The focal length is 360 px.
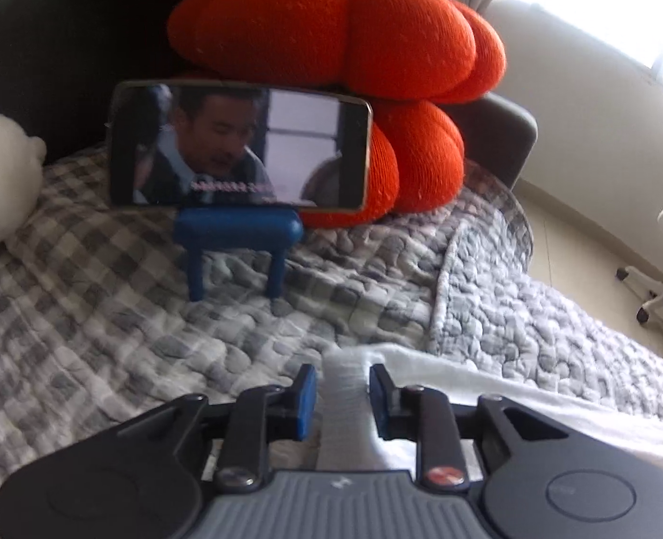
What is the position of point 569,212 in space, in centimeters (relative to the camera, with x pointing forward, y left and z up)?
(165.5, -131.5, 33.4)

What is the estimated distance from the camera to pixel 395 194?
0.947ft

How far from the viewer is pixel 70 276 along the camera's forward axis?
0.200 meters

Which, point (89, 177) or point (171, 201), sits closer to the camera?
point (171, 201)

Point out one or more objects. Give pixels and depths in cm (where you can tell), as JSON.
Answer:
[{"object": "garment", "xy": [549, 408]}, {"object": "orange cushion", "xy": [346, 38], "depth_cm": 22.7}, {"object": "phone", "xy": [240, 143], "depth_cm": 19.5}, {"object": "blue stand", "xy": [238, 243], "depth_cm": 19.8}, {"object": "quilt", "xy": [131, 334], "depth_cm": 18.4}]

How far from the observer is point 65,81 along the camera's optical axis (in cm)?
28.1

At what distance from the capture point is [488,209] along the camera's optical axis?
0.420 metres

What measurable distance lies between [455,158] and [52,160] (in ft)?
1.432

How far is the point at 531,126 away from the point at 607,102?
1.565 meters

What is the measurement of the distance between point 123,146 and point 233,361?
139 millimetres

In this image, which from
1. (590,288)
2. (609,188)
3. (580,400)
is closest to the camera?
(580,400)

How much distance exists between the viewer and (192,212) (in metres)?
0.187

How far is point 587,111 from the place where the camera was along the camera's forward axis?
4.487 feet

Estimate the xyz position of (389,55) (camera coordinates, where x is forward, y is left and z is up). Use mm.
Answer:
(231, -42, 161)

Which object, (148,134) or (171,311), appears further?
(171,311)

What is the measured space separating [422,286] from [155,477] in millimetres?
243

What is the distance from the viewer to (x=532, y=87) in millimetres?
1463

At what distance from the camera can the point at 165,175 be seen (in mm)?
183
